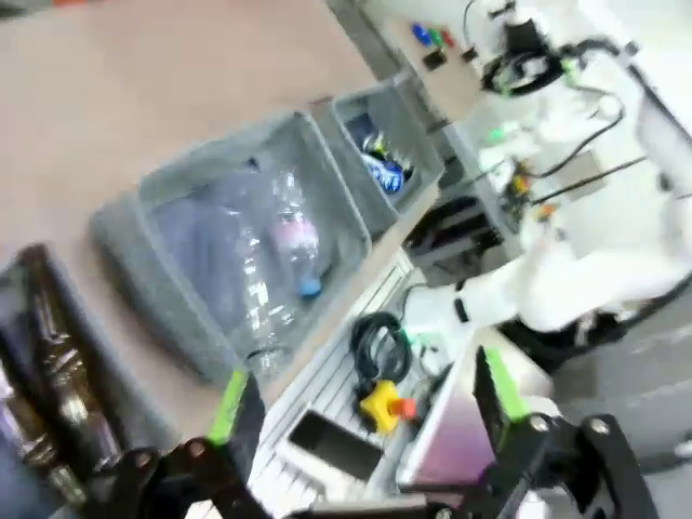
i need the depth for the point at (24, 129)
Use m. 0.303m.
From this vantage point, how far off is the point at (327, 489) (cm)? 61.9cm.
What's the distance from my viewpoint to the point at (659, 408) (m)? 1.884m.
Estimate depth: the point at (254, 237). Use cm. 49.7cm.
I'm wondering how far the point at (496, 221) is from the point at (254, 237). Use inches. 57.2in.
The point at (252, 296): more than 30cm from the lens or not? Yes.
